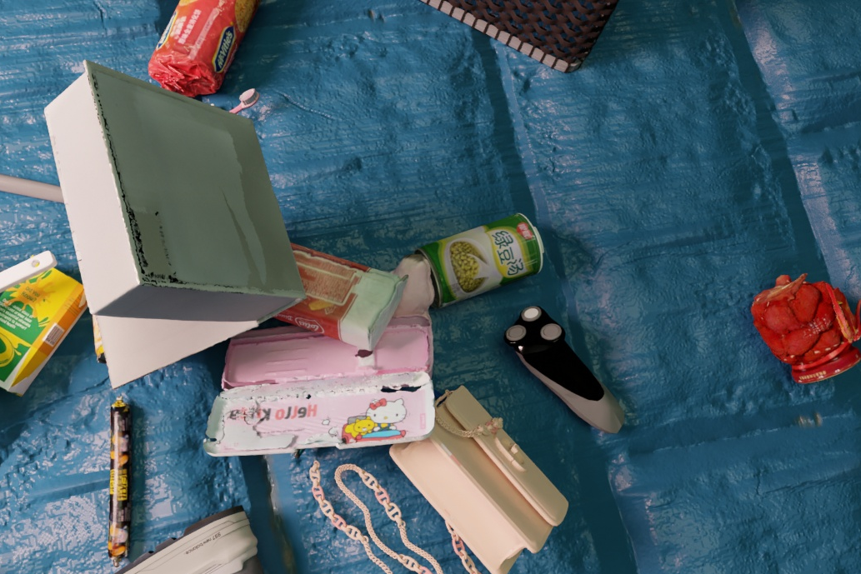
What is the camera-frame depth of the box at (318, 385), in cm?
69.9
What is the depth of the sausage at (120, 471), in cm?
70.8
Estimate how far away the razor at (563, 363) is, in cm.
78.5
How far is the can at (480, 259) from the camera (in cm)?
79.1
